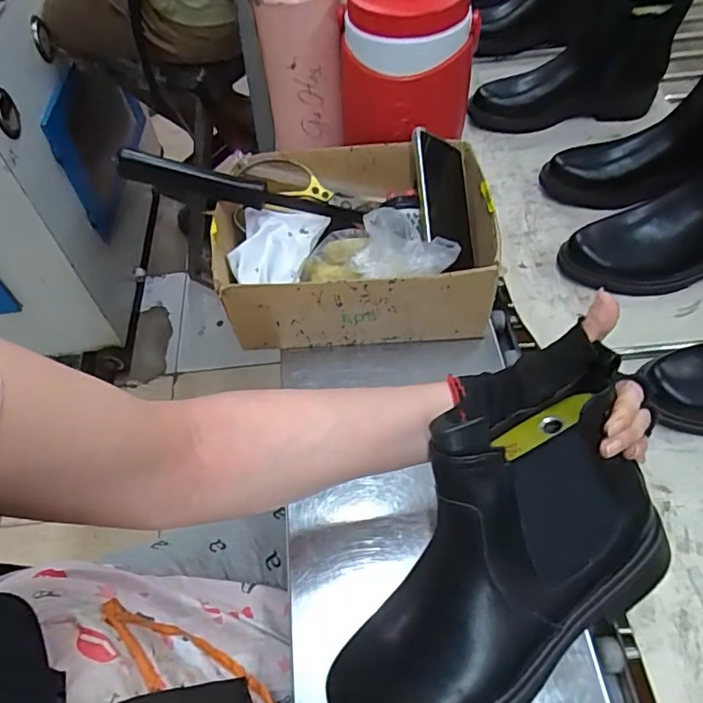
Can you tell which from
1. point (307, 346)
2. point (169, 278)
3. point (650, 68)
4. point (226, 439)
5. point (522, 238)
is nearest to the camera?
point (226, 439)

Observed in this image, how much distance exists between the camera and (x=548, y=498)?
0.337 m

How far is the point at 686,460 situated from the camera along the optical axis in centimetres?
52.5

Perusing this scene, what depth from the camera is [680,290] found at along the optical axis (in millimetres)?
640

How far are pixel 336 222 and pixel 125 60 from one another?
777mm

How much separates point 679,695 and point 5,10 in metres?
1.381

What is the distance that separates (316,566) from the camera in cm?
45.9

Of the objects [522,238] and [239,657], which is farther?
[522,238]

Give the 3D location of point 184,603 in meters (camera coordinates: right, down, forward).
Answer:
(-0.131, 0.198, 0.413)

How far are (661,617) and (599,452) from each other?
20.8 cm

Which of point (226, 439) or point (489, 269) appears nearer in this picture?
point (226, 439)

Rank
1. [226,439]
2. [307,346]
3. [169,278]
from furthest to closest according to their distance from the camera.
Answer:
[169,278] > [307,346] > [226,439]

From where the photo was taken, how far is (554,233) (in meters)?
0.699

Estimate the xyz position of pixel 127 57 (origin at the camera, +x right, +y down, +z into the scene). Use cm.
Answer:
(-43.2, -56.5, 105.9)

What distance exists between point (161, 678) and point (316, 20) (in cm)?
59.3

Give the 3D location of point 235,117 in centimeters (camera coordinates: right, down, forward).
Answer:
(-27.8, -55.6, 131.8)

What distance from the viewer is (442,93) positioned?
608 mm

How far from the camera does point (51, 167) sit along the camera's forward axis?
118.3 cm

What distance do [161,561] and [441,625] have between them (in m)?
0.258

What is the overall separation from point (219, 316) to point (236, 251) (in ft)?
3.278

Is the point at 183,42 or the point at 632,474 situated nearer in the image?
the point at 632,474

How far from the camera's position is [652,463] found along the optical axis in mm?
523

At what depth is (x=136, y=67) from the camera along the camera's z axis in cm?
107.1
